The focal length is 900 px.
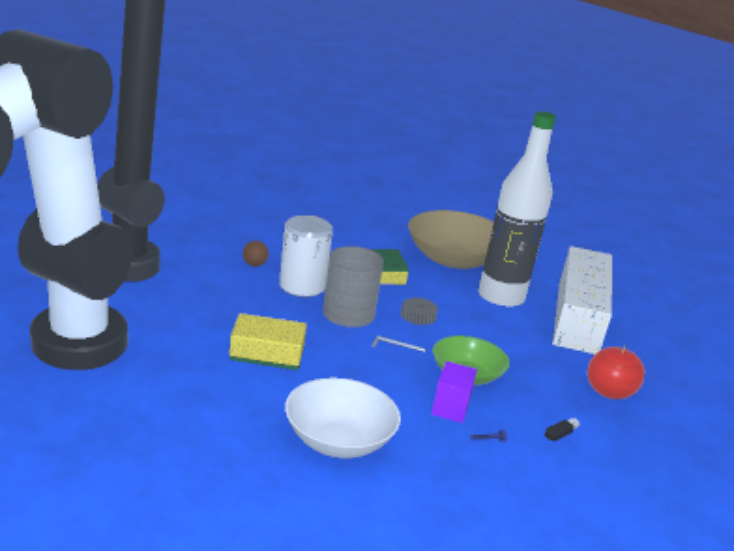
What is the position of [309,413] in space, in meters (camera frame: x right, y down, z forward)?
(-0.071, 0.173, 1.127)

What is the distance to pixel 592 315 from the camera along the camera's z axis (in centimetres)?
134.9

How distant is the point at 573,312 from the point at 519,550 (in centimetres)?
46.1

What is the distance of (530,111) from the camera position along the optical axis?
242.8cm

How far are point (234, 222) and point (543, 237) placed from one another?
57.5 centimetres

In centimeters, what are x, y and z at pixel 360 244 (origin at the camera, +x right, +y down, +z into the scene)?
(-1.2, -5.4, 160.6)

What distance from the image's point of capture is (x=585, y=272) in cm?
145.2

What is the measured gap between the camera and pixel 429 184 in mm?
1895

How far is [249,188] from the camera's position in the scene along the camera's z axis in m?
1.767

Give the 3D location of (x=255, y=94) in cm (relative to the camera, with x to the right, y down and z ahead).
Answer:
(-28.2, -45.4, 229.5)

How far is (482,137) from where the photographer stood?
219.7 cm

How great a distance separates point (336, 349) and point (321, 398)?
159 millimetres

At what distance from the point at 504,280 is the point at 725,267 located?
0.501 m

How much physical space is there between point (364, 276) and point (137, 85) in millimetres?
421

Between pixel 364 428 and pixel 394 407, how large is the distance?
49mm

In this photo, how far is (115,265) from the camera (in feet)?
3.748

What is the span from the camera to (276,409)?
1146 mm

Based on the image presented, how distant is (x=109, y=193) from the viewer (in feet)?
4.390
